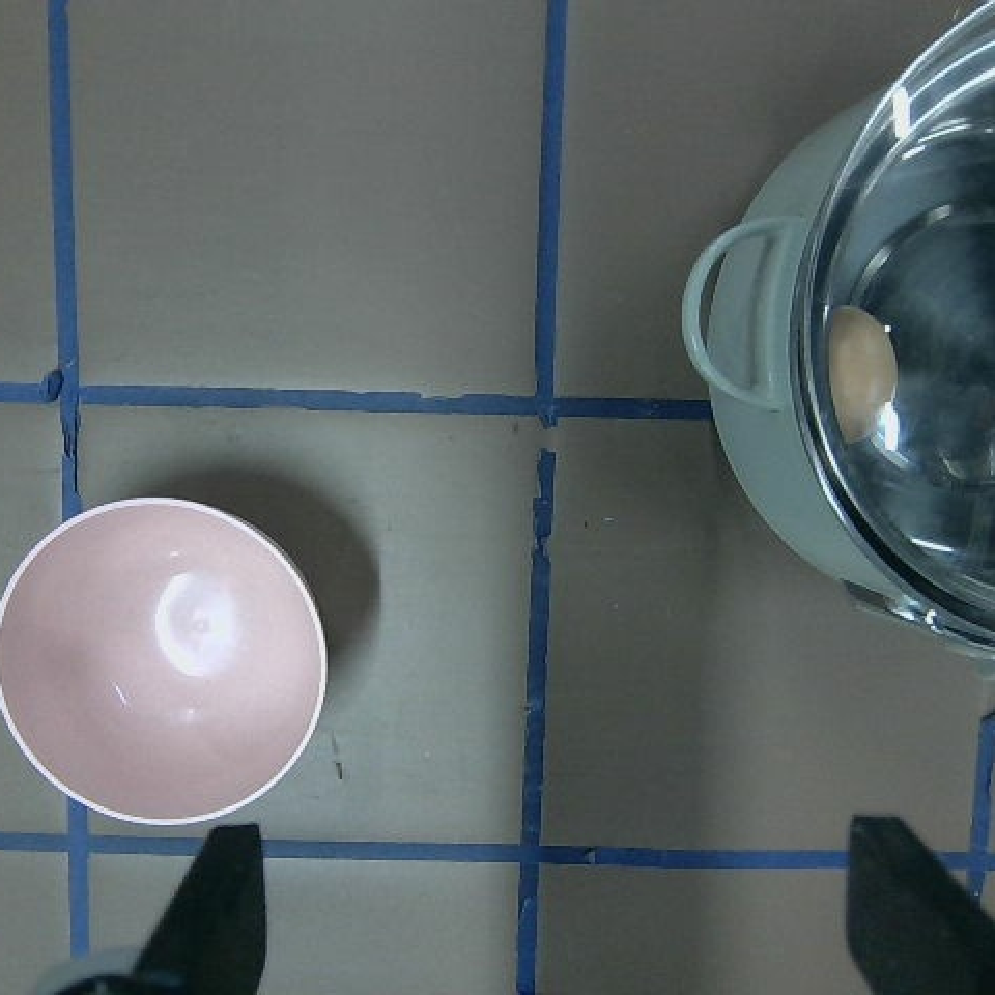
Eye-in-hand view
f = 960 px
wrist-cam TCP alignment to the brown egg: right: 15cm, then up: 9cm
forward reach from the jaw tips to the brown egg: 26cm
